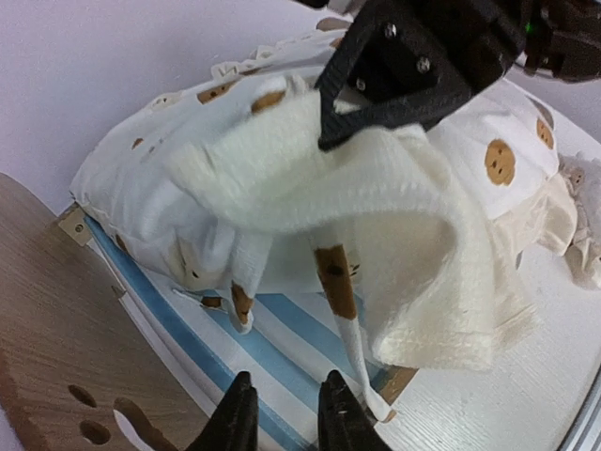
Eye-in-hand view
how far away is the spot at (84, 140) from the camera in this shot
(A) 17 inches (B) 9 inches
A
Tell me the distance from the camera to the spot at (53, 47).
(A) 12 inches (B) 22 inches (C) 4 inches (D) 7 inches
A
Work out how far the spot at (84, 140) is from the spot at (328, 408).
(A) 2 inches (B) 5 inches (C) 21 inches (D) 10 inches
C
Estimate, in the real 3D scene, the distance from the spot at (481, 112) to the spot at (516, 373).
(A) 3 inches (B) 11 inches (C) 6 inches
B
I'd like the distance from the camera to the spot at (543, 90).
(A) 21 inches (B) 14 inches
A
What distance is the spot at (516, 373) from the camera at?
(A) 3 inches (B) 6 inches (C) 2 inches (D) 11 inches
D
